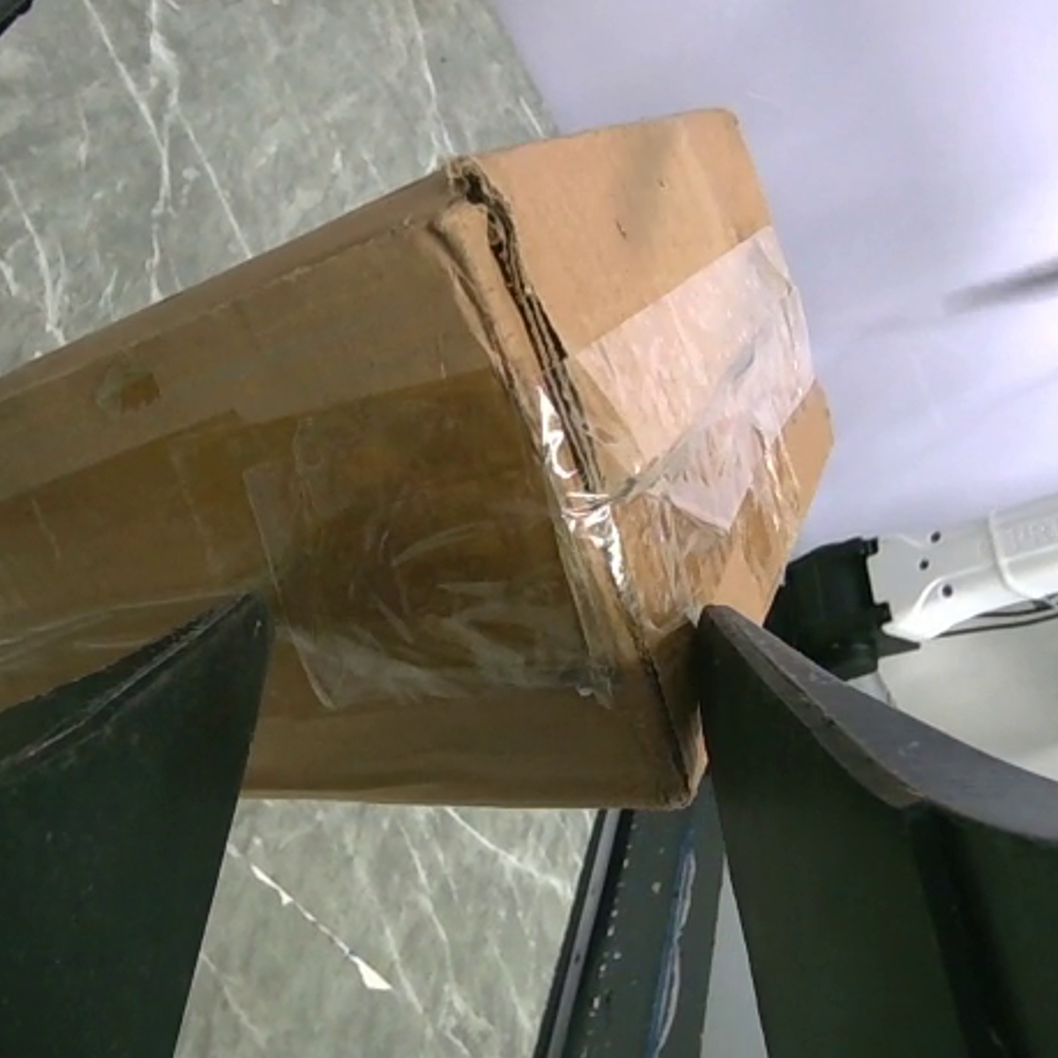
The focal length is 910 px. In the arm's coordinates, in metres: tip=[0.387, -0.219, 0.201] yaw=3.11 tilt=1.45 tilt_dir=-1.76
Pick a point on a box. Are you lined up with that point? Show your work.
Box: pixel (497, 426)
Spot straight below the gripper: (476, 621)
Offset right in the image ≈ -0.028 m (measured parallel to the ground, though from here the point appears right of the landing spot)
Offset up in the image ≈ 0.013 m
Image right, in the arm's axes = (cos(yaw), sin(yaw)) = (cos(3.11), sin(3.11)) = (-1.000, 0.032)
Image up, in the arm's axes = (-sin(yaw), cos(yaw)) = (-0.032, -1.000)
Move = offset right × image right + offset up × image up = -0.028 × (-1.000, 0.032) + 0.013 × (-0.032, -1.000) = (0.028, -0.014) m
Target = tip + move = (0.387, -0.219) + (0.028, -0.014) = (0.415, -0.233) m
Distance to move = √(0.028² + (-0.014)²) = 0.031 m
Lined up (within 0.02 m)? 0.031 ≥ 0.02, so no
